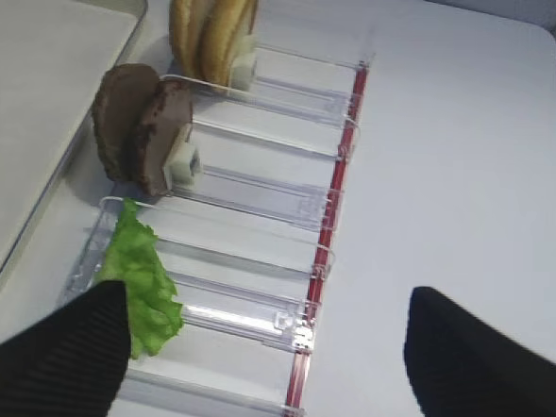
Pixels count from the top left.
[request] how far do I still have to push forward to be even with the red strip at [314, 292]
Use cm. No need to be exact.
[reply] 21 cm.
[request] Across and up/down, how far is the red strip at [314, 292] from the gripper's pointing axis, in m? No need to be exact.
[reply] 0.03 m to the right / 0.12 m down.
